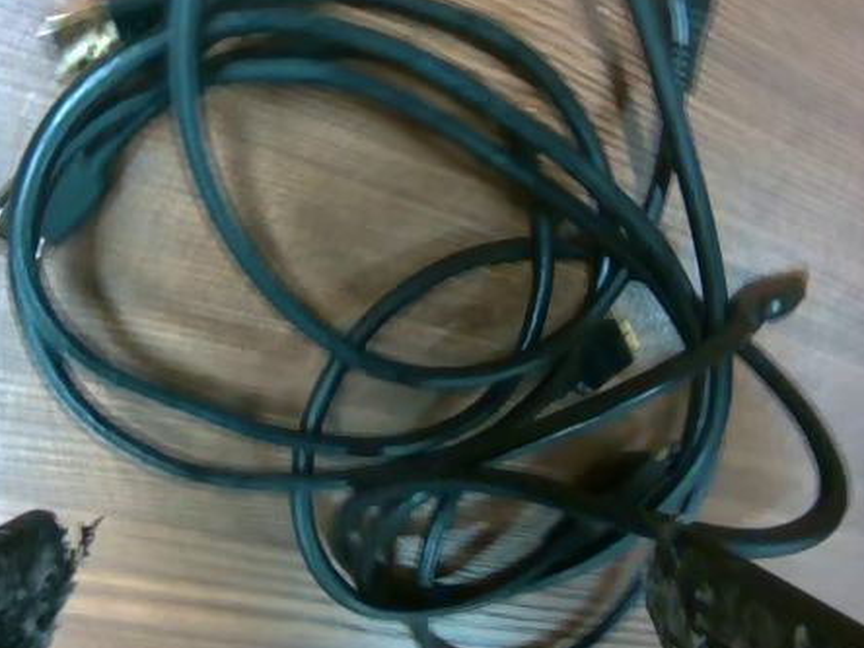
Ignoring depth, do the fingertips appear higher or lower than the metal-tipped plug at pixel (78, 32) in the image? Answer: In the image, the fingertips appear lower than the metal-tipped plug at pixel (78, 32).
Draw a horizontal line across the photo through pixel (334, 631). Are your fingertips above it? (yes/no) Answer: Yes.
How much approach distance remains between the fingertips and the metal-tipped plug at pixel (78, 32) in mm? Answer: Around 81 mm to go.
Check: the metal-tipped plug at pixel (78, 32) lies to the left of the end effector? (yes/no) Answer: yes
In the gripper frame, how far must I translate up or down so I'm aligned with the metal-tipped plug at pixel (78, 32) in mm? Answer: Roughly 70 mm up.
